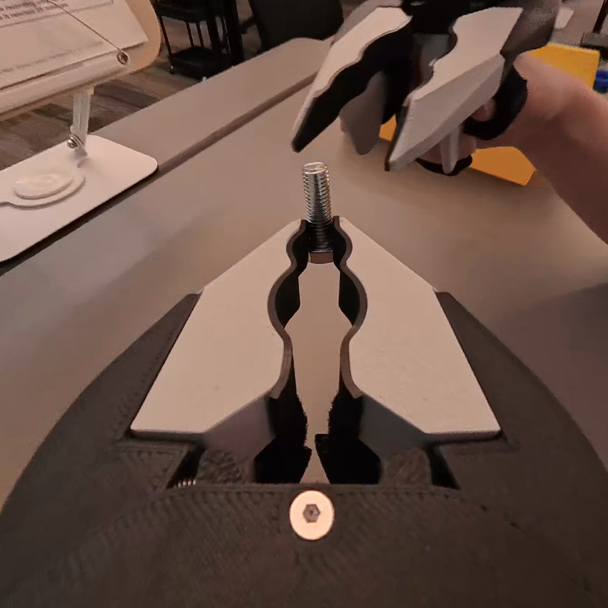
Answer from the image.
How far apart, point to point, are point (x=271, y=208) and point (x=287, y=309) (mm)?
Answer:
approximately 336 millimetres
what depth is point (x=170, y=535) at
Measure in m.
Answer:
approximately 0.054 metres
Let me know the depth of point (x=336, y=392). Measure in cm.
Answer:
approximately 28.8 centimetres
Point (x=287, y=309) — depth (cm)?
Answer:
approximately 10.7 centimetres
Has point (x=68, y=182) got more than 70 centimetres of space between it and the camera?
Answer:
nope
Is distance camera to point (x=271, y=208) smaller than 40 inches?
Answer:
yep
